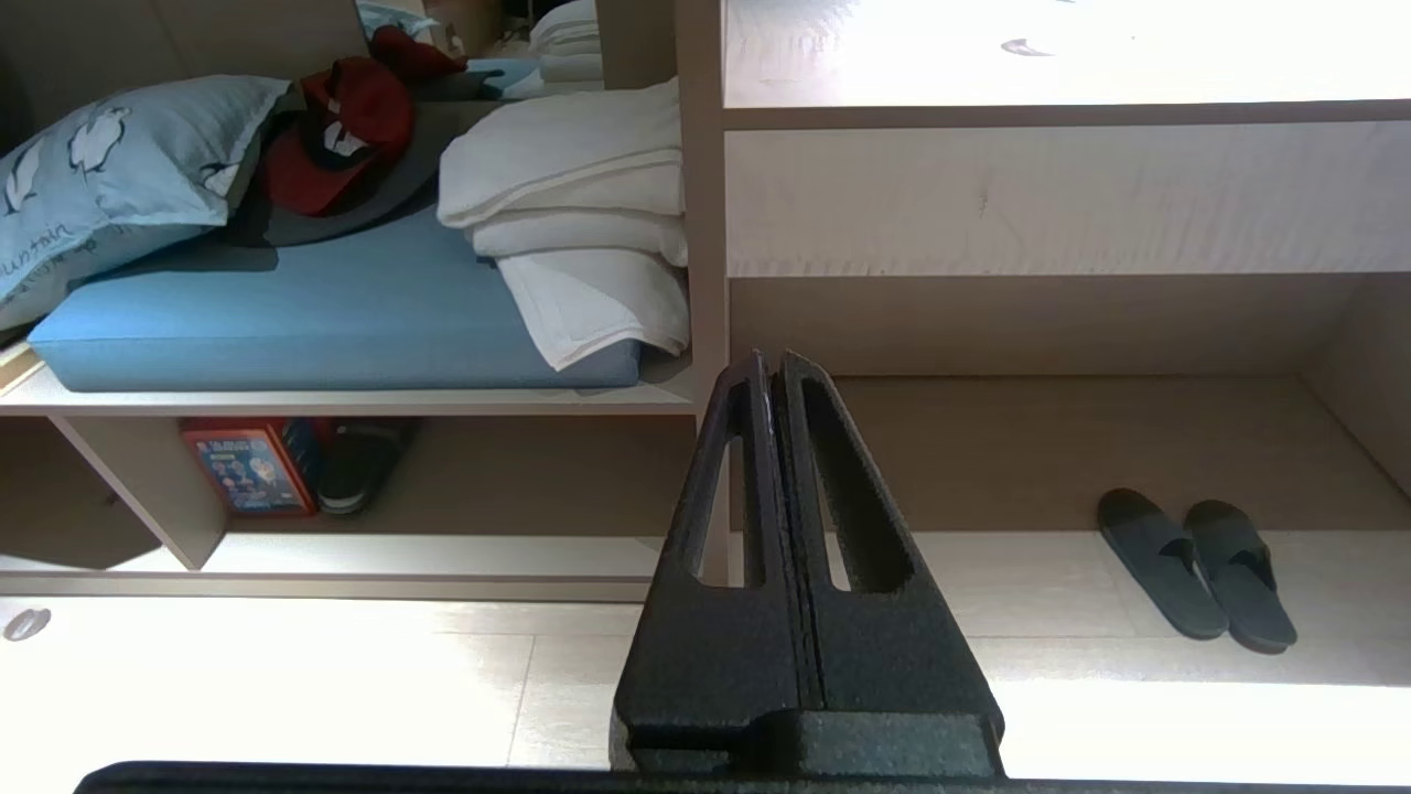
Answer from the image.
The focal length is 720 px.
In the real world, how wide is the slipper at (1153,547)? Reply in plain English.
=> Approximately 0.106 m.
depth of the slipper at (1153,547)
Reply in plain English.
=> I'd estimate 1.113 m.
